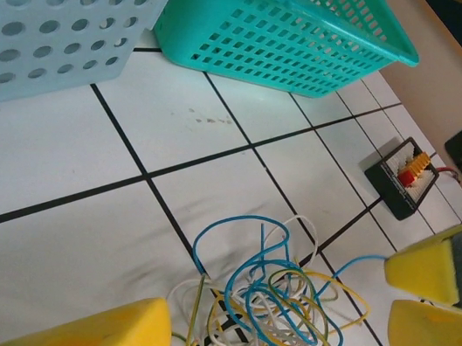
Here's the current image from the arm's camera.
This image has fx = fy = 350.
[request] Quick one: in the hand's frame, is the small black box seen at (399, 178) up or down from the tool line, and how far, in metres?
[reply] Down 0.089 m.
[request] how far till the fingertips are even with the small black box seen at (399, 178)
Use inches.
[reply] Approximately 11.3 in.
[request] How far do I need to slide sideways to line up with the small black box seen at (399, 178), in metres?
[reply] Right 0.139 m.
